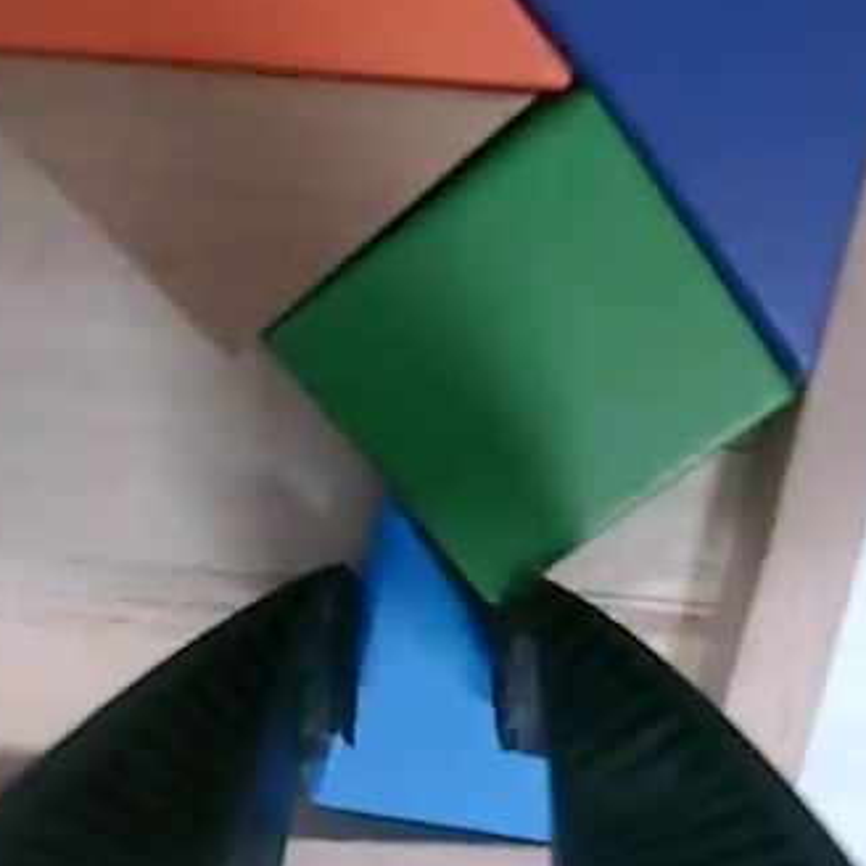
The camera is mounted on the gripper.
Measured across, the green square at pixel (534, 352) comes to 36 mm.
